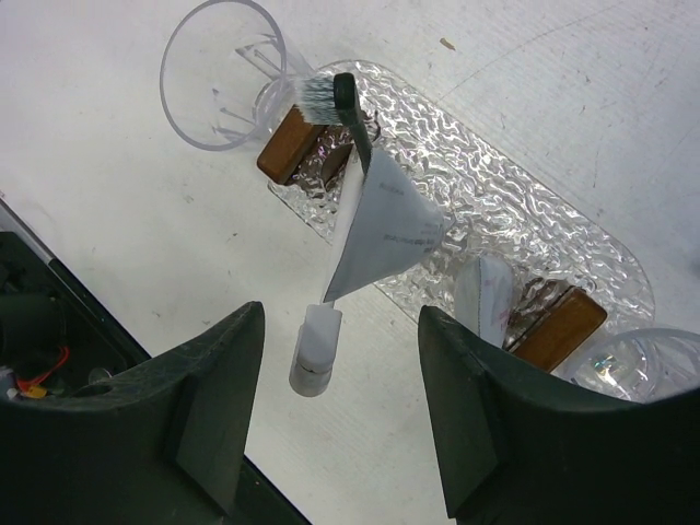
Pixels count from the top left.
The remaining forward travel before the fingers are even with the cup at <230, 66> is 8 inches.
Centering the tool tip on the cup at <230, 66> calls for a sideways translation of 3 inches left.
